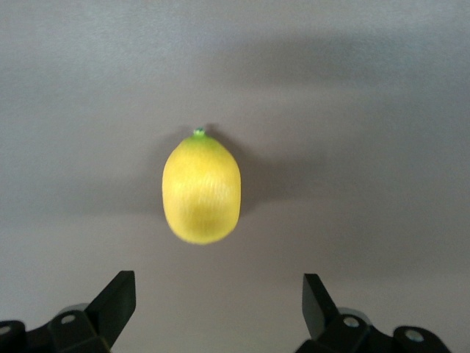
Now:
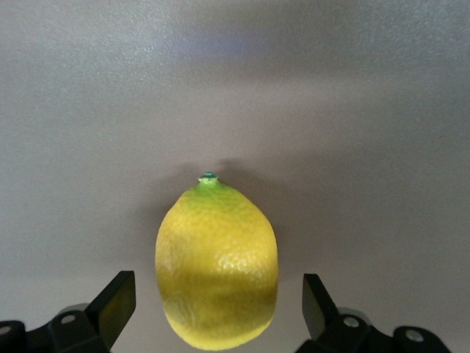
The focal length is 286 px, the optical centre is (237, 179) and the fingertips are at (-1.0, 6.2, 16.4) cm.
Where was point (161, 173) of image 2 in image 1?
[164, 131]
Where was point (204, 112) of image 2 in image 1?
[201, 90]
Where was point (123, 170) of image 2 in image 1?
[137, 127]
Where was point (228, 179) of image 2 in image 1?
[212, 136]
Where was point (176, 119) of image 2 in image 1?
[179, 94]
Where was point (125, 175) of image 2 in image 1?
[136, 131]
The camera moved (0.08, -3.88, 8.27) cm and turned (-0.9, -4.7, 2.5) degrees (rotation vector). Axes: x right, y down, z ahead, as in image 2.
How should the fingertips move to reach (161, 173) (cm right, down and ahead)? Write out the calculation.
Match in image 1: (164, 131)
Lens distortion: small
Corrected for the turn = (164, 131) rotated by (0.9, 4.7, -2.5) degrees = (186, 130)
Shift in y = 130 - 173 = -43 px
Pixels from centre = 130 - 179 = -49 px
Depth = (focal length · move down - pixels from centre · move ahead) / shift = (286 · (-3.88) - (-49) · 8.27) / (-43) = (-1109.68 - (-405.23)) / (-43) = -704.45 / (-43) = 16.4 cm
Right of the camera = (x - centre x) · depth / focal length = (161 - 237) · 16.4 / 286 = -4.4 cm
Down from the camera = (y - centre y) · depth / focal length = (173 - 179) · 16.4 / 286 = -0.3 cm
Offset = (right, down, depth) - fingertips = (-4.4, -0.3, 16.4) - (-1.0, 6.2, 16.4) = (-3.4, -6.5, 0.0) cm
Between the fingers? no
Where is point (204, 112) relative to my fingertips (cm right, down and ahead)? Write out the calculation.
Match in image 1: (201, 90)
Lens distortion: small
Corrected for the turn = (201, 90) rotated by (0.9, 4.7, -2.5) degrees = (221, 87)
Shift in y = 87 - 112 = -25 px
Pixels from centre = 87 - 179 = -92 px
Depth = (focal length · move down - pixels from centre · move ahead) / shift = (286 · (-3.88) - (-92) · 8.27) / (-25) = (-1109.68 - (-760.84)) / (-25) = -348.84 / (-25) = 14.0 cm
Right of the camera = (x - centre x) · depth / focal length = (204 - 237) · 14.0 / 286 = -1.6 cm
Down from the camera = (y - centre y) · depth / focal length = (112 - 179) · 14.0 / 286 = -3.3 cm
Offset = (right, down, depth) - fingertips = (-1.6, -3.3, 14.0) - (-1.0, 6.2, 16.4) = (-0.6, -9.5, -2.4) cm
Between the fingers? no
